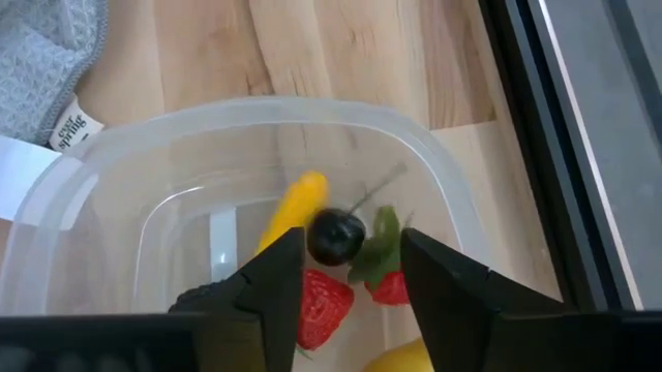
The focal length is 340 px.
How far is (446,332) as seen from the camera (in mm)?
75

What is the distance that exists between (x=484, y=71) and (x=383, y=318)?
5.78 inches

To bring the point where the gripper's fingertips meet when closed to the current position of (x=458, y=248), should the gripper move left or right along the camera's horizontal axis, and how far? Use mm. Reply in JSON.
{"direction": "right", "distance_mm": 42}

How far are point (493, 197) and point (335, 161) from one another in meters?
0.087

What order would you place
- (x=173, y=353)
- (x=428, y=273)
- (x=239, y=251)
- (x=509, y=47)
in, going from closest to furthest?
(x=173, y=353)
(x=428, y=273)
(x=239, y=251)
(x=509, y=47)

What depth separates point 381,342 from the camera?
0.158 metres

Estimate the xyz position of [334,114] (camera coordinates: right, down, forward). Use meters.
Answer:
(0.002, -0.028, 0.134)

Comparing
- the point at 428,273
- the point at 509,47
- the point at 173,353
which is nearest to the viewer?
the point at 173,353

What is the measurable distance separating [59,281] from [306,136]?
13.6 centimetres

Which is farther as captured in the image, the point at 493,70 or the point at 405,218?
the point at 493,70

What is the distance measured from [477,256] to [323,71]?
12.0 centimetres

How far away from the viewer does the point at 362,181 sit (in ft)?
0.559

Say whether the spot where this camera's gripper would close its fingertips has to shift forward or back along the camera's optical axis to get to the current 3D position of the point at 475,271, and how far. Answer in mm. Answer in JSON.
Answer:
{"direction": "back", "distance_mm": 36}

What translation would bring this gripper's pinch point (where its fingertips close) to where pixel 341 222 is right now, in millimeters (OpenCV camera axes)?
(-5, -2, 32)

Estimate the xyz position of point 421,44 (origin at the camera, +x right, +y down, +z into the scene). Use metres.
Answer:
(0.053, -0.079, 0.191)

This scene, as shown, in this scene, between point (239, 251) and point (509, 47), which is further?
point (509, 47)

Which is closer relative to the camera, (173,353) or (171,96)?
(173,353)

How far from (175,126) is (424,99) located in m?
0.128

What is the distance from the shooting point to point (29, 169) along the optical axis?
0.156 metres

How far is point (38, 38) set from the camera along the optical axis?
6.61 inches

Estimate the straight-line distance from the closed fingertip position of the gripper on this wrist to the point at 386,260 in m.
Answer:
0.034

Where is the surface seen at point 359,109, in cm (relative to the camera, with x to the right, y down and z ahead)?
(1.2, -3.0, 13.6)

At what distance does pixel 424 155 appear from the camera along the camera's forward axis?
136 millimetres

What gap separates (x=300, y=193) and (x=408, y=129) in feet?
0.173

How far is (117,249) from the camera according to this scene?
160 millimetres

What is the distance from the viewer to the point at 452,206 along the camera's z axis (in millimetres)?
136

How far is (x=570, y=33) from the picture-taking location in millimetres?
180
